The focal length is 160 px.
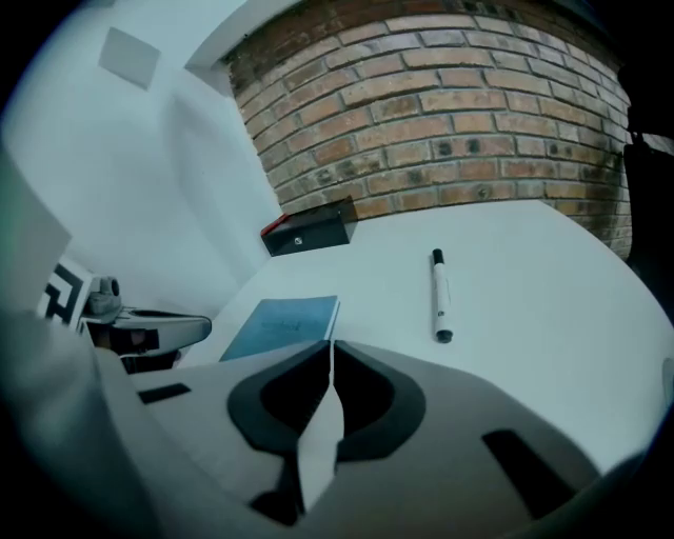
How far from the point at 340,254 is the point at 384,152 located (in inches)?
11.14

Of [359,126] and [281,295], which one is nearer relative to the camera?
[281,295]

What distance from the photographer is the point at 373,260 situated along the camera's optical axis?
273mm

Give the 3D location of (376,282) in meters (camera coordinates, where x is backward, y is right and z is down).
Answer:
(-0.224, 0.058, 0.025)

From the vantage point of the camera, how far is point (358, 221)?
1.514ft

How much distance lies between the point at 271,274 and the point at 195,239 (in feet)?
0.66

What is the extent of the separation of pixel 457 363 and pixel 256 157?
0.64 metres

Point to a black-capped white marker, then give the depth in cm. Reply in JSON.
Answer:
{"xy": [441, 295], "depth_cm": 15.5}

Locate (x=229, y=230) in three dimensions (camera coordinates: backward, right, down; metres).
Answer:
(-0.357, -0.272, -0.090)

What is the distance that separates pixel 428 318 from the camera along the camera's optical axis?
5.97 inches

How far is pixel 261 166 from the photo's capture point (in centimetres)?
43.7

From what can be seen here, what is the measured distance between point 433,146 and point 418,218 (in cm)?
18.5

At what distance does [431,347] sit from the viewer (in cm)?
12.5

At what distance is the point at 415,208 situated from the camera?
399 mm

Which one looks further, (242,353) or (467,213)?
(467,213)

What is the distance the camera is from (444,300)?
147mm

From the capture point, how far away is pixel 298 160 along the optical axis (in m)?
0.41

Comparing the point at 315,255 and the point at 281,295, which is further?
the point at 315,255
